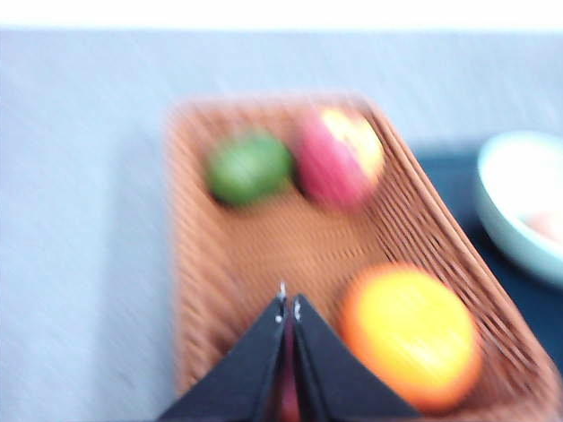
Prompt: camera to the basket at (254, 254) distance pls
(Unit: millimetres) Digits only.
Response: 328

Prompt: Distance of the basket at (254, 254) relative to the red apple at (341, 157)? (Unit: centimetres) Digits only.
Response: 10.5

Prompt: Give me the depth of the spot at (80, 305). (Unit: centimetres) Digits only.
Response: 30.0

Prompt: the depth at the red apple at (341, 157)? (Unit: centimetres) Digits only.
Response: 32.1

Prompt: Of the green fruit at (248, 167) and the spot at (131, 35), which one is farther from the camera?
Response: spot at (131, 35)

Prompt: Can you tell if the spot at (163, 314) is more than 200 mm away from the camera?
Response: Yes

